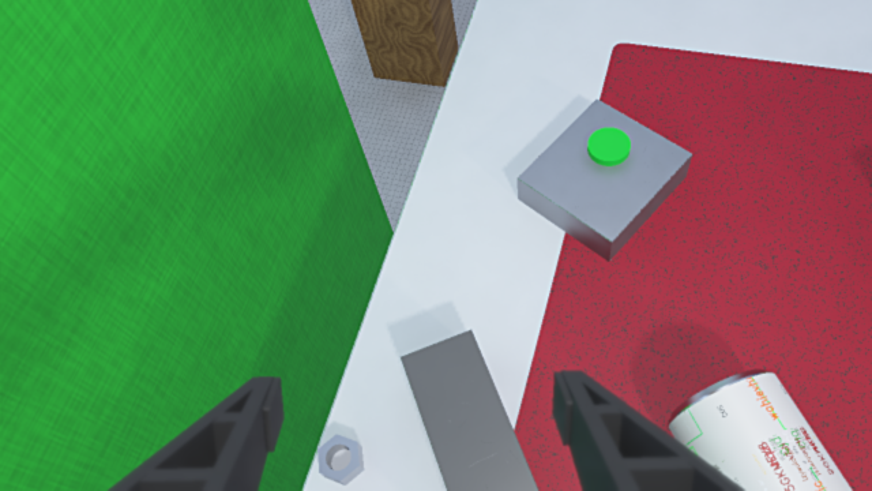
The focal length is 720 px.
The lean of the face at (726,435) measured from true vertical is 59°.
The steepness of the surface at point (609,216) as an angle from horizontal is 0°.
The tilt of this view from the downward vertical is 30°.
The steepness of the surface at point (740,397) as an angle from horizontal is 2°.
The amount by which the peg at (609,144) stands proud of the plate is 0.6 centimetres.
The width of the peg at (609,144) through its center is 3.0 centimetres.
